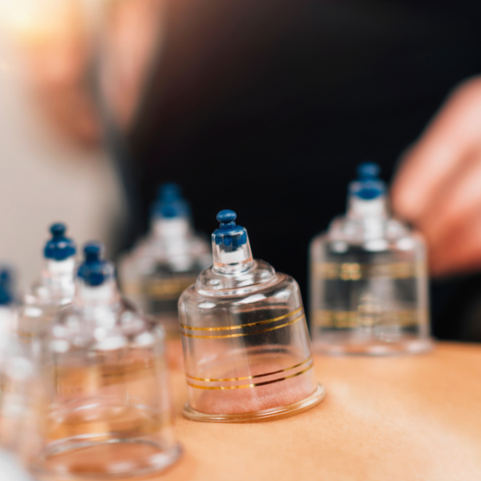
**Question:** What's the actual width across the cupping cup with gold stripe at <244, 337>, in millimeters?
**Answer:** Roughly 45 millimeters.

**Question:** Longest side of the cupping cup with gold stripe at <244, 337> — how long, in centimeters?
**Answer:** It measures roughly 8 centimeters.

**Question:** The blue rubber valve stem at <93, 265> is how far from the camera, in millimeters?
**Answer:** It's about 290 millimeters away.

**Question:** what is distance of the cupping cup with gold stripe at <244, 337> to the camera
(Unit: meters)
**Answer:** It's about 0.32 meters away.

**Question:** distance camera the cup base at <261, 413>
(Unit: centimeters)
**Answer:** 31 centimeters, roughly.

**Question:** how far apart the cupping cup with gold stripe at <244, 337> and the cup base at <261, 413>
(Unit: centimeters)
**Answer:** Just about 3 centimeters.

